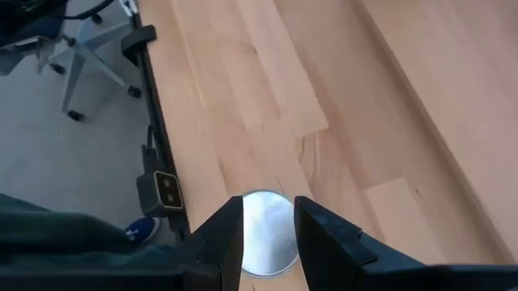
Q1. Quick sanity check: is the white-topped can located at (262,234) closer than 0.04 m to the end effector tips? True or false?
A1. false

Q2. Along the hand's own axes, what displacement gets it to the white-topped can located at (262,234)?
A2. 0.002 m to the right, 0.069 m down and 0.077 m forward

